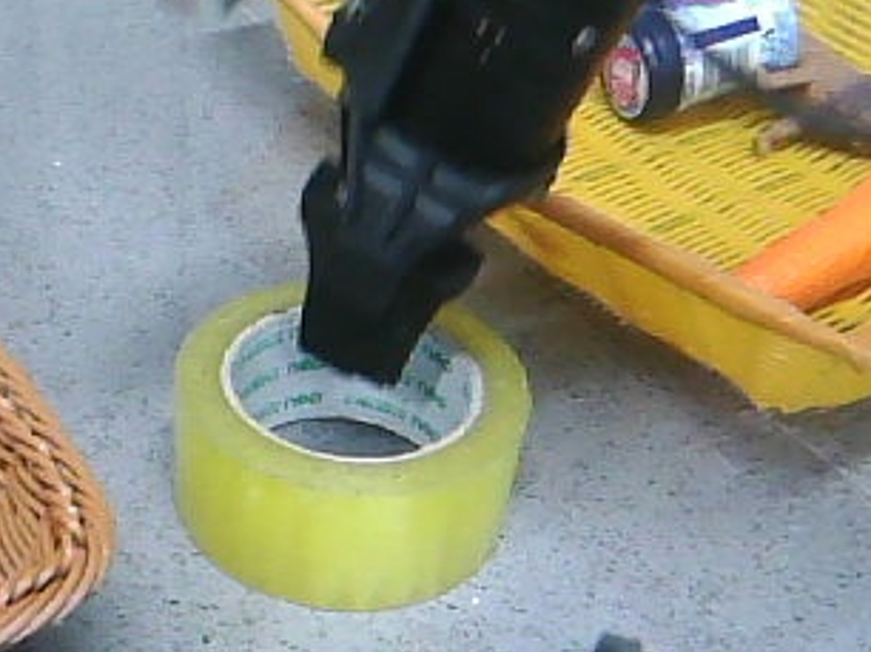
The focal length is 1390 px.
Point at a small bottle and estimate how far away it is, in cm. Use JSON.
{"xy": [690, 52], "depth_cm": 62.8}
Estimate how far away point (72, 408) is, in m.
0.490
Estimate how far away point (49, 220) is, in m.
0.582
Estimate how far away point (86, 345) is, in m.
0.518
